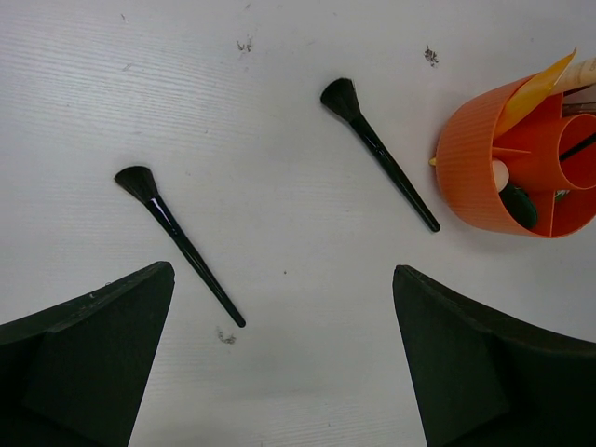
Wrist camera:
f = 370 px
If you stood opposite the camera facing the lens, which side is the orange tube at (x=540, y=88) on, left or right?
Left

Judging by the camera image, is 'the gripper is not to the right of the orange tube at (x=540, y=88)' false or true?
True

